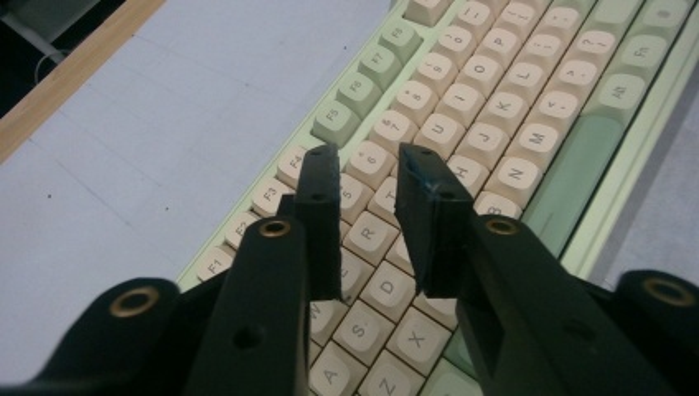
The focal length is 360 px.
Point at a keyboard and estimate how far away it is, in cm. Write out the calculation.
Position in the image: (530, 86)
Edges: (343, 72), (592, 268)
Apparent size = √((592 − 343)² + (268 − 72)²) = 317 px
Real size ≈ 13.6 cm
Distance from the camera = focal length × real size ÷ apparent size = 360 × 13.6 ÷ 317 = 15.4 cm
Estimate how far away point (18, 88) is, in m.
1.252
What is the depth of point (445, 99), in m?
0.164
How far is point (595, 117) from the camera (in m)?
0.147
